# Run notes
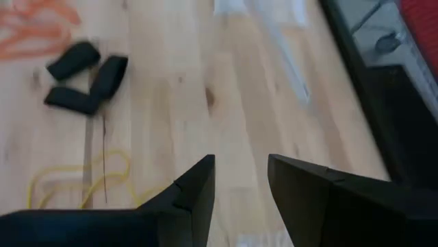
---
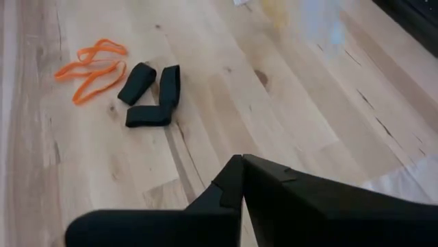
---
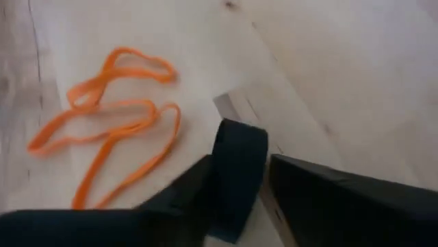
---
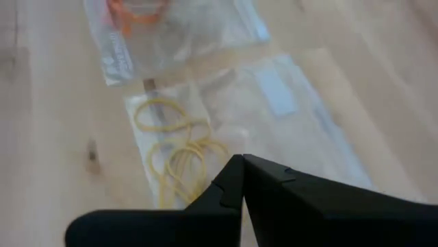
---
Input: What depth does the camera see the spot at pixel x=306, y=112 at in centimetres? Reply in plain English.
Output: 18.6 cm or so.
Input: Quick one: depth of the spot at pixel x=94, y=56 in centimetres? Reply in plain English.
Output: Its depth is about 19.9 cm.
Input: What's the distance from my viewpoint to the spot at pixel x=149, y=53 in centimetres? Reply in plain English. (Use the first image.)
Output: It's roughly 27.7 cm from the lens.
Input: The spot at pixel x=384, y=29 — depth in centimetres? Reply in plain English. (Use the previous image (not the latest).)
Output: Depth: 12.5 cm.
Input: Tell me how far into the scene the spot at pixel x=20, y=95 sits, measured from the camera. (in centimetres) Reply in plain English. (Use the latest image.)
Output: 18.2 cm, roughly.
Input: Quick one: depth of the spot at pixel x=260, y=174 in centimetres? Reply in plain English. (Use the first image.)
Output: 25.1 cm.
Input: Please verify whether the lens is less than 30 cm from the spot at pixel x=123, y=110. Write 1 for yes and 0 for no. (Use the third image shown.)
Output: 1
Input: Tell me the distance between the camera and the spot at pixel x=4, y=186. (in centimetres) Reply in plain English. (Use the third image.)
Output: That's 13.0 cm.
